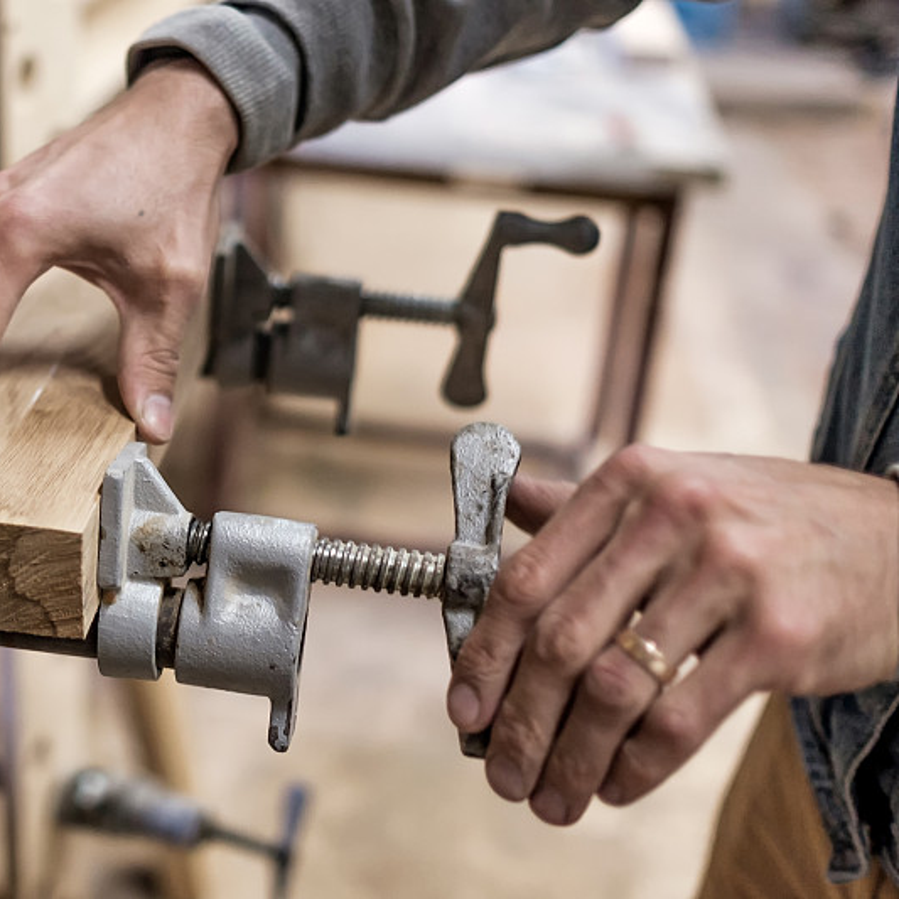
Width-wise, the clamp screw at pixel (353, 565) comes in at 14 millimetres.
